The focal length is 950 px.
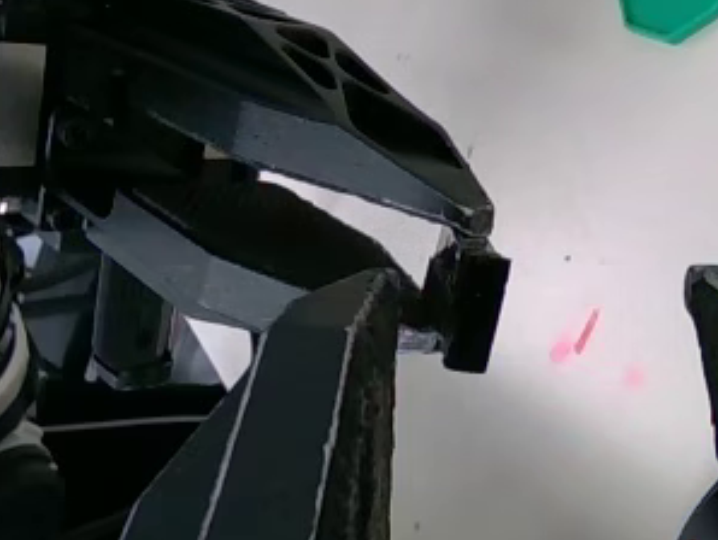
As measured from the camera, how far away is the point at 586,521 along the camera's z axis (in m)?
0.253

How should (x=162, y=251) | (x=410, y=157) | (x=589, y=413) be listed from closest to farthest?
(x=410, y=157), (x=162, y=251), (x=589, y=413)

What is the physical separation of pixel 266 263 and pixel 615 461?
0.147 m

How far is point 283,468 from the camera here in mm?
66

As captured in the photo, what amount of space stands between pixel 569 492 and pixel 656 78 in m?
0.119

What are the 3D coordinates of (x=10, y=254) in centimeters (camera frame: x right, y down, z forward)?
(-10.4, -0.5, 29.5)

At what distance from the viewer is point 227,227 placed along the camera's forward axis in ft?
0.477

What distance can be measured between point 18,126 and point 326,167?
0.176 ft

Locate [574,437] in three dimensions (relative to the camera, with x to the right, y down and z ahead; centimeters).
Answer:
(6.0, 4.7, 26.2)

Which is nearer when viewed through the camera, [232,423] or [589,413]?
[232,423]

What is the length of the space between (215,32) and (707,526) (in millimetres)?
140

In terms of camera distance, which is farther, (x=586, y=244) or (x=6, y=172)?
(x=586, y=244)

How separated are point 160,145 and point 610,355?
6.01 inches

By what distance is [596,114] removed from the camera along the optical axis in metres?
0.280

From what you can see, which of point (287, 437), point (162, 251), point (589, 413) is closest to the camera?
point (287, 437)

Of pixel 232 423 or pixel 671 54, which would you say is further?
pixel 671 54

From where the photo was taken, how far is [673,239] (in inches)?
9.70

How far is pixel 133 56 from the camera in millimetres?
141

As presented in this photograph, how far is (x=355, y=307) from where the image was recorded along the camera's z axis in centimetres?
8.3

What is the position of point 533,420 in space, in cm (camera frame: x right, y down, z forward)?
(5.2, 4.4, 27.7)

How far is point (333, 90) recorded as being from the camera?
4.91 inches

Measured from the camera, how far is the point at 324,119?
12.1 cm
